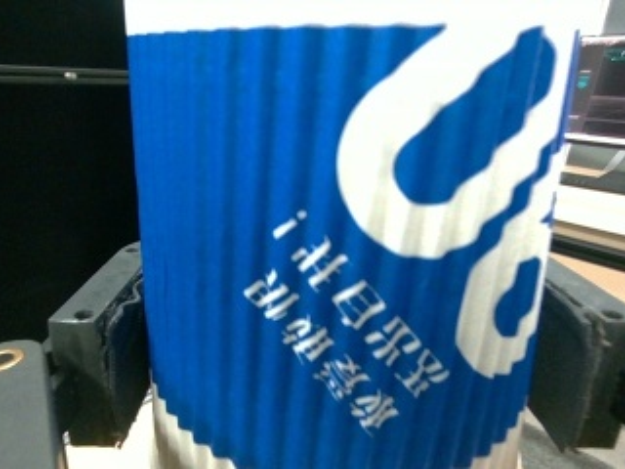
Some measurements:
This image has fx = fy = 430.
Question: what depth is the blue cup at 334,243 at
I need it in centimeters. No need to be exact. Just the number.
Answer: 5

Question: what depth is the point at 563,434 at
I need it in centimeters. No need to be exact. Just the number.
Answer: 7

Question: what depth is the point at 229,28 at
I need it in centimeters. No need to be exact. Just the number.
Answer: 4

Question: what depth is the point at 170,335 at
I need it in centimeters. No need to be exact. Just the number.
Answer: 6

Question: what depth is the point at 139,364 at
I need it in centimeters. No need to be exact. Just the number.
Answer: 7

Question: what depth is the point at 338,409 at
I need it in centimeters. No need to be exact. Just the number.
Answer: 6

